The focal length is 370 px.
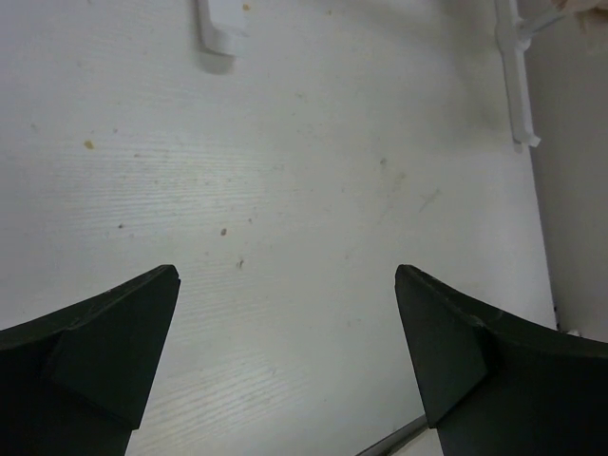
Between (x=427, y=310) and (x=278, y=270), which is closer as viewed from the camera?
(x=427, y=310)

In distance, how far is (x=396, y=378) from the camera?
0.370 meters

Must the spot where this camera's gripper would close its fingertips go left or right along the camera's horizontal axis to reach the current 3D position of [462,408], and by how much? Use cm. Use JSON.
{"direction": "right", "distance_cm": 4.4}

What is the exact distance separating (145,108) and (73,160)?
0.059m

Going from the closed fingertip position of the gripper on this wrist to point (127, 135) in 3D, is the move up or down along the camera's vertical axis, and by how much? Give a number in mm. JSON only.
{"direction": "up", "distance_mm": 81}

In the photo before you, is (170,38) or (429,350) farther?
(170,38)

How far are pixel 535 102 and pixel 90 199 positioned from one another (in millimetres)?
725

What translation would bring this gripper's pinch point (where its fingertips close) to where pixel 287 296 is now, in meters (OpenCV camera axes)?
(-0.010, 0.036, 0.155)

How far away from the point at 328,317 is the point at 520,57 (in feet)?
1.810

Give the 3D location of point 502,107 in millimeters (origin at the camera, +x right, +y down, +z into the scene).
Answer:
(306, -196, 576)

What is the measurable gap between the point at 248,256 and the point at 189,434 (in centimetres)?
12.8

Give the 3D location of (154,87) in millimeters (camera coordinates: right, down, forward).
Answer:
(-106, -102, 258)

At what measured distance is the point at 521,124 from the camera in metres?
0.579

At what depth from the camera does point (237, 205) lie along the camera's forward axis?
0.287 m

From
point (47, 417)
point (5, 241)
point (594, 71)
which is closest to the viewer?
point (47, 417)

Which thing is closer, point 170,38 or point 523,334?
point 523,334

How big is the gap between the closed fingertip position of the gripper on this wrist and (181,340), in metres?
0.139

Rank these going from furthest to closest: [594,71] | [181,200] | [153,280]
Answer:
[594,71] → [181,200] → [153,280]

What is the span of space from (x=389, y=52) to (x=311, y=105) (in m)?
0.148

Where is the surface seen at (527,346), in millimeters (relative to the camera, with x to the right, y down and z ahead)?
(40, 20, 67)

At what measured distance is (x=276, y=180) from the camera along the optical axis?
1.020 feet

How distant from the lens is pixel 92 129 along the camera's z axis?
231mm

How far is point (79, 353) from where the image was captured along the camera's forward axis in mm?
82

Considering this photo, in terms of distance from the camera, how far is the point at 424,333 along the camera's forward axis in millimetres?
117

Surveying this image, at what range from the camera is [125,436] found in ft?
0.343

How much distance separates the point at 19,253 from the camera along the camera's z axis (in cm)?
20.3

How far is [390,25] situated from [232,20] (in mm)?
229
